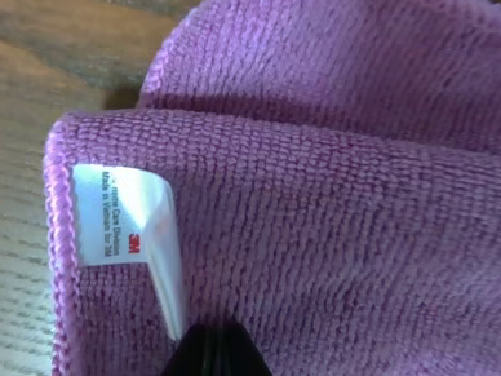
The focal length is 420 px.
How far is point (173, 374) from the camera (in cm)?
6.9
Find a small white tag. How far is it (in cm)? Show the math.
Position in the image: (125, 208)
Endpoints: (79, 256), (179, 247)
Size in the image = √((179 − 79)² + (256 − 247)²) = 100 px
True size ≈ 2.3 cm
Depth = focal length × true size ÷ size in the image = 420 × 2.3 ÷ 100 = 9.7 cm
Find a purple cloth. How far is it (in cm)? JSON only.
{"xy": [375, 124], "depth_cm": 9.7}
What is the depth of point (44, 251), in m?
0.11
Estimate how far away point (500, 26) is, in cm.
9.0
